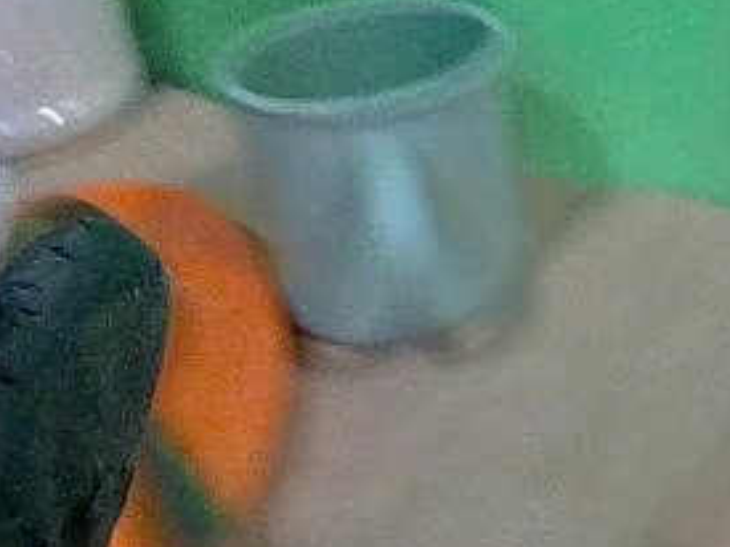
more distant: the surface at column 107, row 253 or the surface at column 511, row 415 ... the surface at column 511, row 415
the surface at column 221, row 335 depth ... 32.8 cm
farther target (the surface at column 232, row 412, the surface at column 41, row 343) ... the surface at column 232, row 412
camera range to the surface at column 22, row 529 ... 7.1 cm
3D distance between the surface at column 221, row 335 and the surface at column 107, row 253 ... 23.8 cm
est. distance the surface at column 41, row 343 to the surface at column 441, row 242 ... 22.5 cm
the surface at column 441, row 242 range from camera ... 29.8 cm
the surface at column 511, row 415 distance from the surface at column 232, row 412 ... 7.5 cm
